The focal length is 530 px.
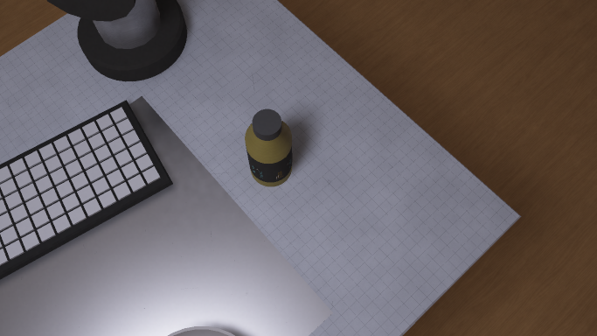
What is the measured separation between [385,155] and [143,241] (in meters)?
0.305

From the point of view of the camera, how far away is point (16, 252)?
0.584 metres

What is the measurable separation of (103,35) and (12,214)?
9.57 inches

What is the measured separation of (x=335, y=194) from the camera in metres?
0.634

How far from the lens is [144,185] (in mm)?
617

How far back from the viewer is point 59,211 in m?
0.603

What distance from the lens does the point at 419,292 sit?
592 millimetres

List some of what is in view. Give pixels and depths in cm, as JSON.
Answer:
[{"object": "keyboard", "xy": [28, 207], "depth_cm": 60.4}, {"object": "bottle", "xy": [269, 148], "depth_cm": 55.1}]

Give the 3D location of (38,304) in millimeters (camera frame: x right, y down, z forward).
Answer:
(-288, 150, 580)

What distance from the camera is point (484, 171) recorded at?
4.513 feet

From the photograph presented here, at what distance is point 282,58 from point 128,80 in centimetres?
20.7

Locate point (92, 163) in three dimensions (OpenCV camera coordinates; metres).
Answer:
(-0.248, -0.006, 0.626)

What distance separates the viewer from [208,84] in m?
0.691

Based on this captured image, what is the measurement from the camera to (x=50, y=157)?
2.069 feet
